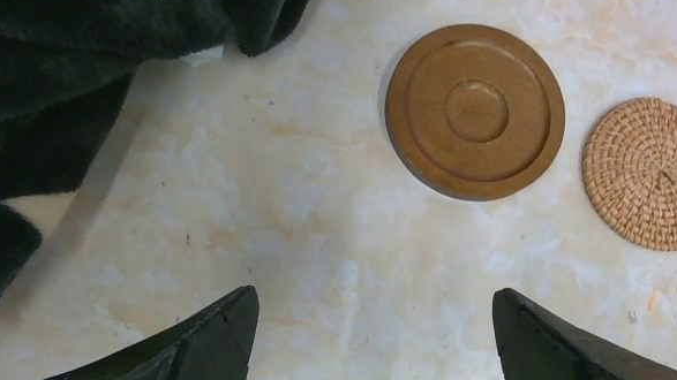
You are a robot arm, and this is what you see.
How much more must the gripper move forward for its fingers to be level with the woven coaster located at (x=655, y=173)?
a. 128.9cm b. 60.6cm c. 13.4cm d. 28.5cm
c
Would you need to slide right to line up with the woven coaster?
a. No b. Yes
b
